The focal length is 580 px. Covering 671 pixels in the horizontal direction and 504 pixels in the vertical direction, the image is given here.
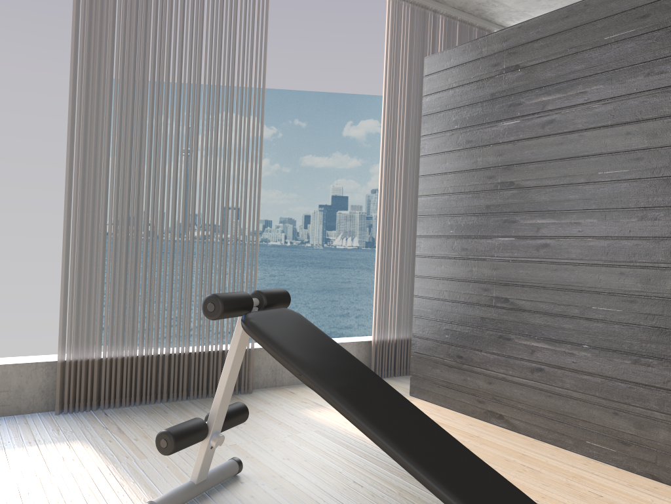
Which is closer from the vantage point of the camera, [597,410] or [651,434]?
[651,434]

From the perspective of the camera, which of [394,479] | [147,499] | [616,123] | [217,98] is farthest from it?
[217,98]

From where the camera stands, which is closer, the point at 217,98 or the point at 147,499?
the point at 147,499

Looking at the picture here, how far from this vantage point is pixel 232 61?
3.44m

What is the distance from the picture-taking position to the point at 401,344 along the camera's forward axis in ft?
14.0

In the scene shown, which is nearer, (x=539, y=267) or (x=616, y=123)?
(x=616, y=123)

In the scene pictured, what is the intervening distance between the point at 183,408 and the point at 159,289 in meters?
0.67

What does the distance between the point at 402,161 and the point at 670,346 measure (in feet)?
7.45

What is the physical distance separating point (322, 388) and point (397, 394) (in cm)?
34

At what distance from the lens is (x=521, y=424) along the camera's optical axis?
298 centimetres

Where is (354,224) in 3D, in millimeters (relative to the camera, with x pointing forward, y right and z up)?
(33009, 1061, 1545)

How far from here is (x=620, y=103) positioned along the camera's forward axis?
2599 mm

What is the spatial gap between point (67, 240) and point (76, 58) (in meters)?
0.94

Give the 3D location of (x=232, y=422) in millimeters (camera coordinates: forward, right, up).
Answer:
(2134, -379, -625)

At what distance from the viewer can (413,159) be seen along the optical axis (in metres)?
4.26

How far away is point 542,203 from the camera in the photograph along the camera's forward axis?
2.92 meters

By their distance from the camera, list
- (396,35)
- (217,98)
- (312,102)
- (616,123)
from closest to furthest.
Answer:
(616,123) < (217,98) < (396,35) < (312,102)

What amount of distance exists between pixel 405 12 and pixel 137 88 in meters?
2.12

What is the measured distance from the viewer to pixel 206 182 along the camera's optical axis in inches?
133

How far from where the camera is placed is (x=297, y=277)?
32773 mm

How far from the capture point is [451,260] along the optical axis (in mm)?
3424

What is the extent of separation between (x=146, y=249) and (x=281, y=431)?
4.05ft

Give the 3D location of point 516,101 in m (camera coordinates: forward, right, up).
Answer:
(3.07, 0.96, 0.80)
